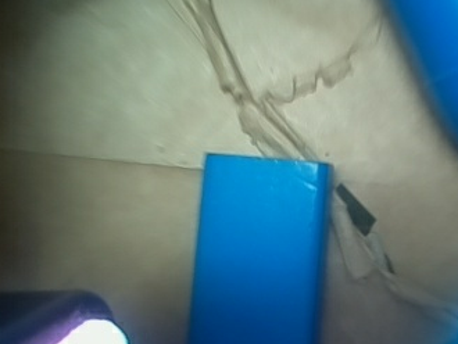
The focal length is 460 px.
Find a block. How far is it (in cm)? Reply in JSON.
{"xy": [253, 341], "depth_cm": 11.1}
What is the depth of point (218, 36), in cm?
13.2
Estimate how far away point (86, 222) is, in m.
0.135
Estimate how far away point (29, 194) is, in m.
0.137
